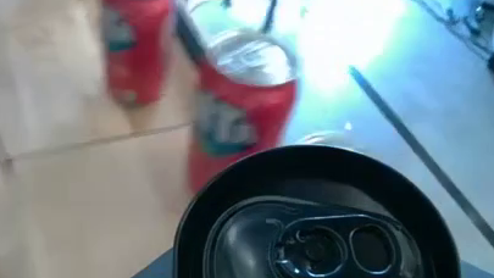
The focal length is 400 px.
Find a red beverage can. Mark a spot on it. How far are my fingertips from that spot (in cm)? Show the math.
Where the fingertips would meet: at (311, 255), depth ≈ 10.9 cm
Red beverage can: at (137, 3), depth ≈ 33.0 cm
Ahead = object depth − fingertip depth = 33.0 − 10.9 = 22.1 cm
Right of the fingertips ≈ -12.5 cm
Down from the fingertips ≈ -17.4 cm
Distance = √(ahead² + right² + down²) = √(22.1² + (-12.5)² + (-17.4)²) = 30.8 cm
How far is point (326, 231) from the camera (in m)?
0.080
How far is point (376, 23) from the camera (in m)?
2.620
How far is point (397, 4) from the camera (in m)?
2.881
